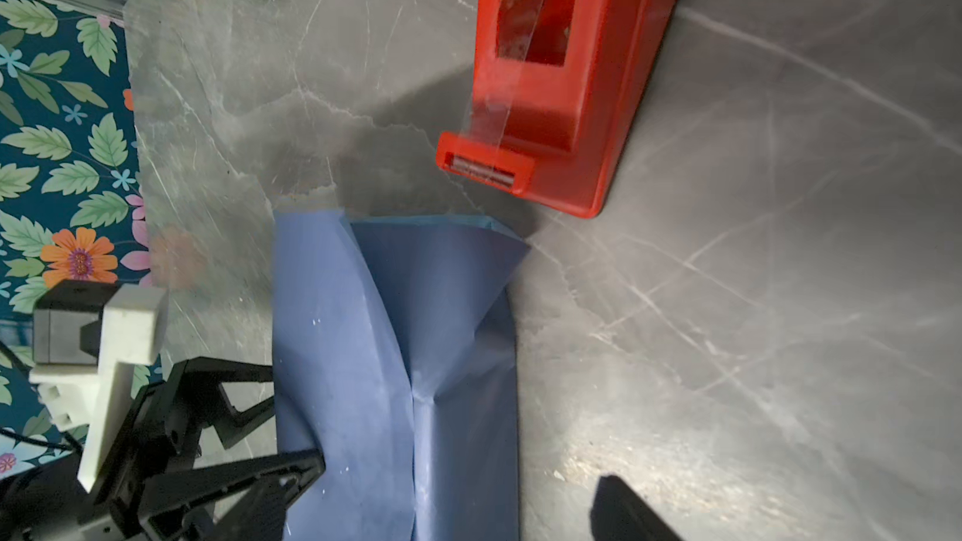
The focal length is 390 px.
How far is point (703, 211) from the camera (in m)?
0.16
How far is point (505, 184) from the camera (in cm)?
14.1
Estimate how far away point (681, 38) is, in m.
0.16
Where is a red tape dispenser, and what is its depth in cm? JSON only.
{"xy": [577, 53], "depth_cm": 13.2}
